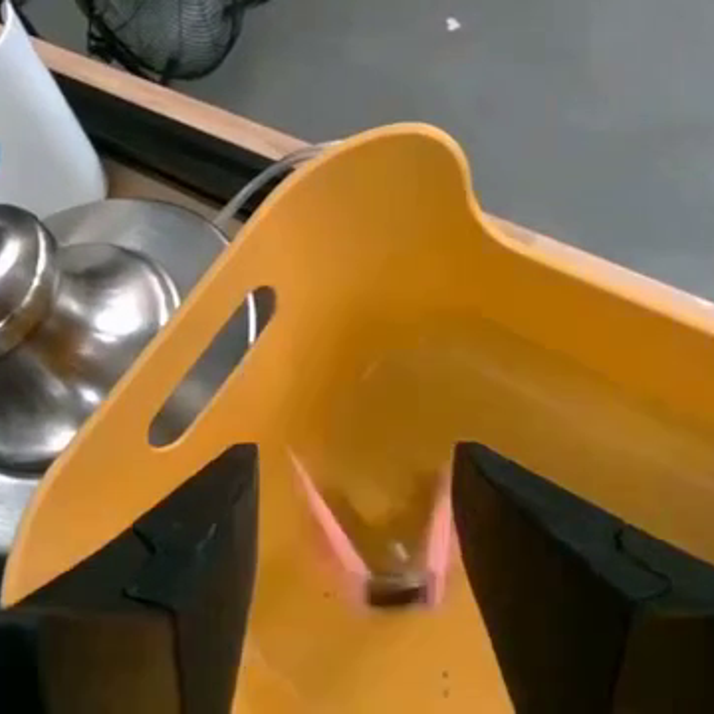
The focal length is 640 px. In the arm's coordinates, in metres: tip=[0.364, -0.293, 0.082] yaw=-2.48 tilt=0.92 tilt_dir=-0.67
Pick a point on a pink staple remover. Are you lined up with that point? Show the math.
Pink staple remover: pixel (397, 590)
Going straight down, the gripper lands at: (428, 565)
Offset right in the picture ≈ -0.009 m
Offset up in the picture ≈ -0.006 m
Picture right, in the arm's axes = (cos(yaw), sin(yaw)) = (cos(-2.48), sin(-2.48)) = (-0.789, -0.614)
Picture up, in the arm's axes = (-sin(yaw), cos(yaw)) = (0.614, -0.789)
Move = offset right * picture right + offset up * picture up = -0.009 * (-0.789, -0.614) + (-0.006) * (0.614, -0.789) = (0.003, 0.010) m
Target = tip + move = (0.364, -0.293) + (0.003, 0.010) = (0.367, -0.283) m
Distance to move = sqrt(0.003^2 + 0.010^2) = 0.010 m
Lined up (within 0.02 m)? 0.010 < 0.02, so yes
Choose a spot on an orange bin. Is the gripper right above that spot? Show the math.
Orange bin: pixel (609, 457)
Going straight down, the gripper lands at: (428, 565)
Offset right in the picture ≈ 0.051 m
Offset up in the picture ≈ 0.025 m
Picture right, in the arm's axes = (cos(yaw), sin(yaw)) = (cos(-2.48), sin(-2.48)) = (-0.789, -0.614)
Picture up, in the arm's axes = (-sin(yaw), cos(yaw)) = (0.614, -0.789)
Move = offset right * picture right + offset up * picture up = 0.051 * (-0.789, -0.614) + 0.025 * (0.614, -0.789) = (-0.025, -0.051) m
Target = tip + move = (0.364, -0.293) + (-0.025, -0.051) = (0.339, -0.344) m
Distance to move = sqrt((-0.025)^2 + (-0.051)^2) = 0.057 m
Lined up (within 0.02 m)? 0.057 >= 0.02, so no
